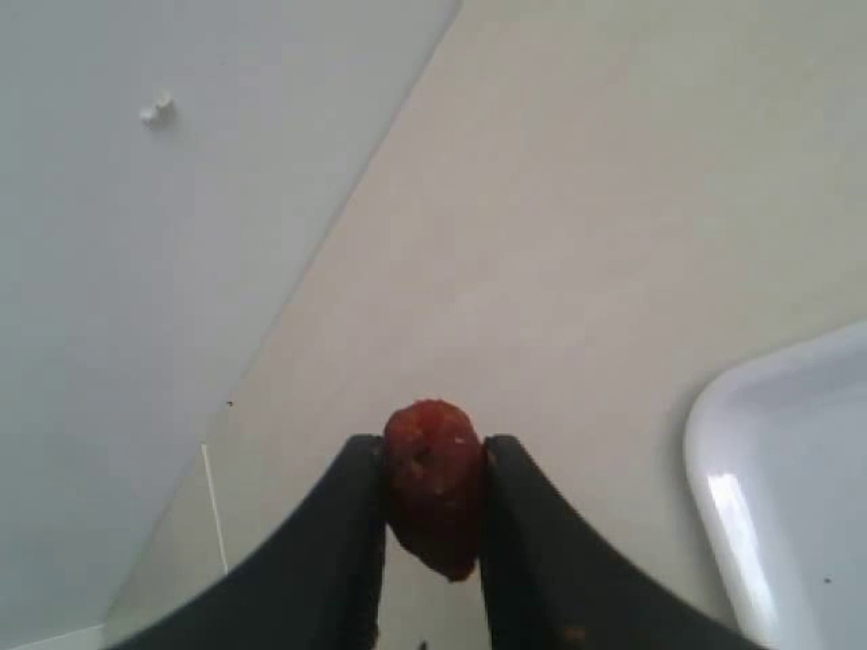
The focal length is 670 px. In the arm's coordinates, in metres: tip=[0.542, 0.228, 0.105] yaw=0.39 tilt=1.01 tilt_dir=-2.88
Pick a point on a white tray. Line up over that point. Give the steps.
White tray: at (778, 427)
Going straight down, the gripper lands at: (798, 365)
Gap right in the image ≈ -0.004 m
Gap up in the image ≈ -0.021 m
Image right, in the arm's axes = (cos(yaw), sin(yaw)) = (cos(0.39), sin(0.39)) = (0.925, 0.380)
Image up, in the arm's axes = (-sin(yaw), cos(yaw)) = (-0.380, 0.925)
Move = gap right · image right + gap up · image up = -0.004 · (0.925, 0.380) + (-0.021) · (-0.380, 0.925) = (0.004, -0.021) m
Goal = tip + move = (0.542, 0.228) + (0.004, -0.021) = (0.546, 0.207) m
Distance to move = √(0.004² + (-0.021)²) = 0.021 m
Lined up already (within 0.02 m)? 0.021 ≥ 0.02, so no
